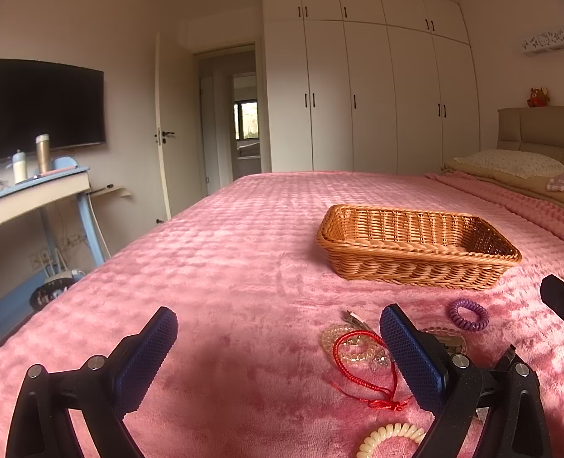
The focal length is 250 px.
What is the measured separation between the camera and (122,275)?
341 millimetres

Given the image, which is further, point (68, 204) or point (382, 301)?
point (68, 204)

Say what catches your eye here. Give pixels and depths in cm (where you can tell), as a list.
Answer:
- red cord bracelet (365, 369)
- pink bedspread (238, 253): 41.0 cm
- purple coil hair tie (469, 315)
- wicker basket (415, 249): 26.0 cm
- cream coil hair tie (383, 456)

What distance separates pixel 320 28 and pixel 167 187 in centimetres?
202.7

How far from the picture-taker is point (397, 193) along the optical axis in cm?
84.4

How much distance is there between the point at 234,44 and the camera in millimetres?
2258

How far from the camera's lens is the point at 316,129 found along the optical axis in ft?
6.67

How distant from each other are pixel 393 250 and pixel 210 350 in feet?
0.70

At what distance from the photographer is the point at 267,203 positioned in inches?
28.74

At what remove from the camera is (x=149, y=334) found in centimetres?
7.9

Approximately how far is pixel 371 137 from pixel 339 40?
3.093 ft

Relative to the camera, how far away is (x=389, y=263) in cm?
28.2

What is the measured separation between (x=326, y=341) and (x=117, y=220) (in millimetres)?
1878

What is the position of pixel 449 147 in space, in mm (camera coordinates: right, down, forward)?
(1581, -785, 1933)

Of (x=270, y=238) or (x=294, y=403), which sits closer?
(x=294, y=403)

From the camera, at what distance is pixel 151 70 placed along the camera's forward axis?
1749 mm

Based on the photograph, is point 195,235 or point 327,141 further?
point 327,141

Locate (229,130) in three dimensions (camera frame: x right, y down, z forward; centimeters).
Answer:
(-82.5, -156.2, 376.6)
